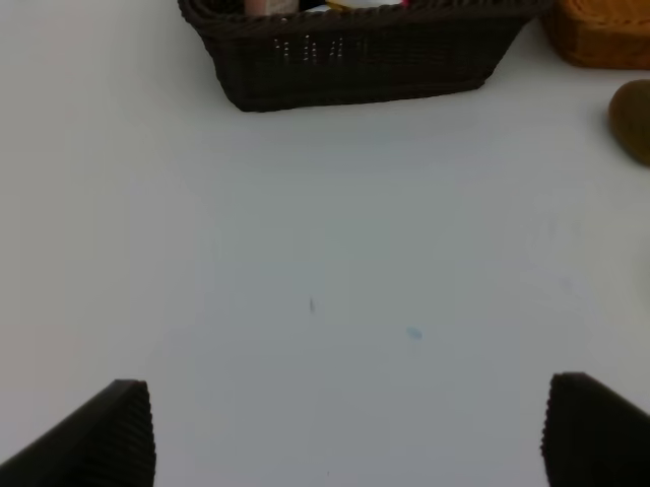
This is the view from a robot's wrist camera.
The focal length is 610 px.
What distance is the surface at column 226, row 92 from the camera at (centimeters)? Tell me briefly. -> Maybe 51.7 cm.
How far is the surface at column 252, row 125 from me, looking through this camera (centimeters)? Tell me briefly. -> Approximately 52.7 cm.
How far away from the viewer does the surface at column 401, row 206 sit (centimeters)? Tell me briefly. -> That's 48.6 cm.
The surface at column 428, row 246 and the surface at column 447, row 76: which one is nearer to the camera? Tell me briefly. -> It's the surface at column 428, row 246.
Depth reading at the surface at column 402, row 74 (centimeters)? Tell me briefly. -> Roughly 52.6 cm from the viewpoint.
